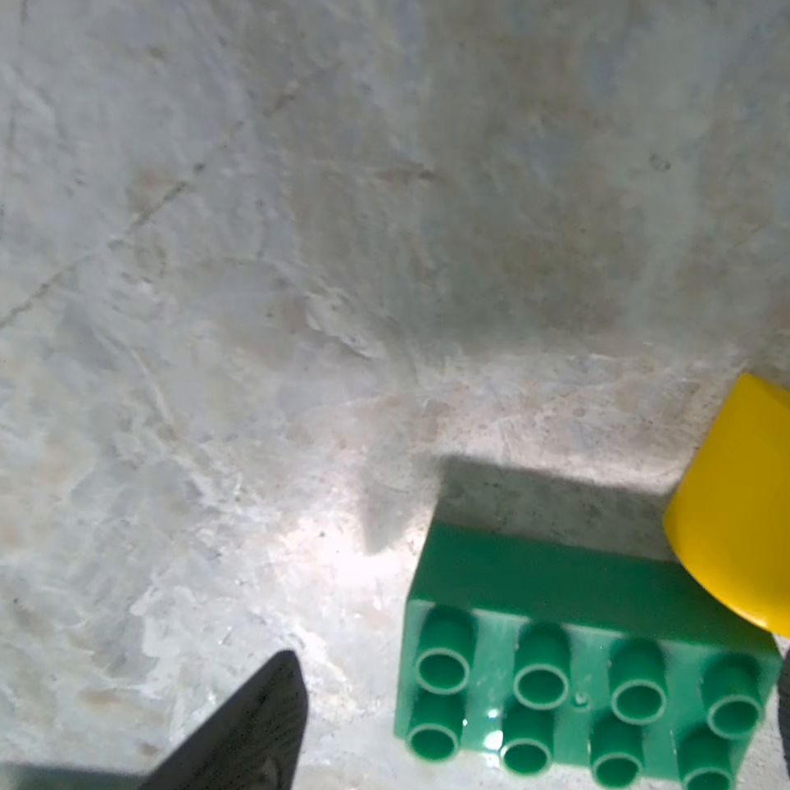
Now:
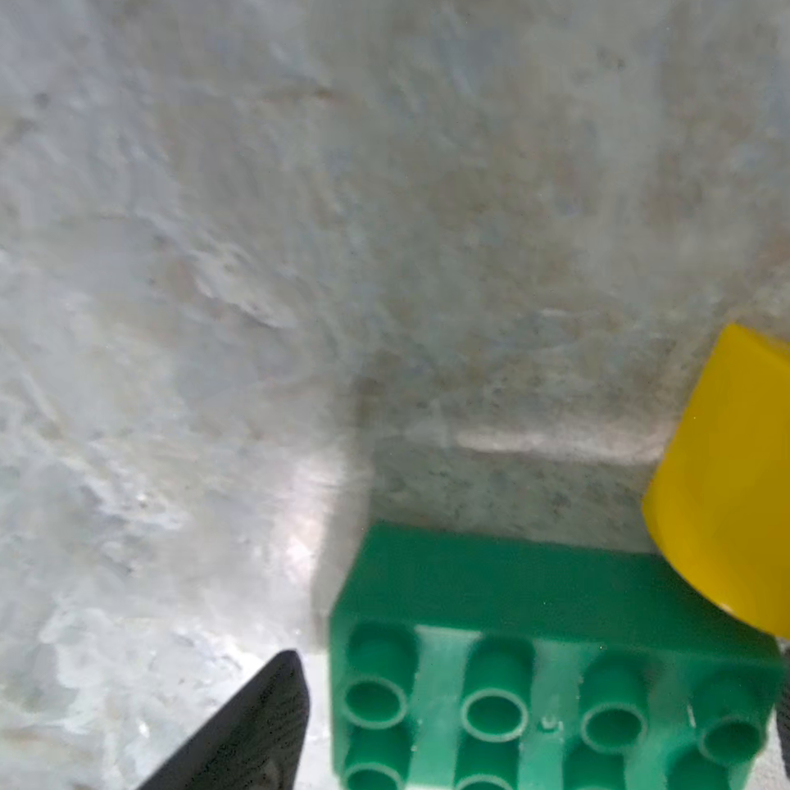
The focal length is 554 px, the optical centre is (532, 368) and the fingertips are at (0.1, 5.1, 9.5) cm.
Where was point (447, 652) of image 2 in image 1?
[501, 634]
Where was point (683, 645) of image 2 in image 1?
[695, 636]
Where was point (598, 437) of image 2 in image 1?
[629, 460]
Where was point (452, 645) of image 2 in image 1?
[506, 628]
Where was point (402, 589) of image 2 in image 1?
[464, 580]
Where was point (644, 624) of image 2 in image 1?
[663, 618]
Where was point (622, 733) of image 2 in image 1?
[646, 706]
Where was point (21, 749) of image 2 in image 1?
[100, 710]
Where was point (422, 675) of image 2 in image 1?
[480, 652]
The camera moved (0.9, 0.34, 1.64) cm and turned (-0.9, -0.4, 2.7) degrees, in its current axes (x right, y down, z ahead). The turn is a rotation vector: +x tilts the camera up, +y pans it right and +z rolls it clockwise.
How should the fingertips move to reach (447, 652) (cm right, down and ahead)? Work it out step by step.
Same point in image 1: (501, 634)
Lens distortion: small
Corrected for the turn = (501, 634) rotated by (0.9, 0.4, -2.7) degrees = (517, 624)
Disparity in x = 517 - 447 = 70 px
Pixels from centre = 517 - 532 = -15 px
Depth = (focal length · move right - pixels from centre · move ahead) / disparity = (554 · 0.9 - (-15) · 1.64) / 70 = (498.6 - (-24.6)) / 70 = 523.2 / 70 = 7.5 cm
Right of the camera ≈ -1.2 cm
Down from the camera ≈ 3.6 cm
Offset = (right, down, depth) - fingertips = (-1.2, 3.6, 7.5) - (0.1, 5.1, 9.5) = (-1.3, -1.5, -2.0) cm
Between the fingers? no
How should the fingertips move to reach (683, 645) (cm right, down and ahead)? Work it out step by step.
Same point in image 1: (695, 636)
Lens distortion: small
Corrected for the turn = (695, 636) rotated by (0.9, 0.4, -2.7) degrees = (710, 618)
Disparity in x = 710 - 683 = 27 px
Pixels from centre = 710 - 532 = 178 px
Depth = (focal length · move right - pixels from centre · move ahead) / disparity = (554 · 0.9 - 178 · 1.64) / 27 = (498.6 - 291.92) / 27 = 206.68 / 27 = 7.7 cm
Right of the camera ≈ 2.1 cm
Down from the camera ≈ 3.6 cm
Offset = (right, down, depth) - fingertips = (2.1, 3.6, 7.7) - (0.1, 5.1, 9.5) = (2.0, -1.5, -1.8) cm
Between the fingers? no
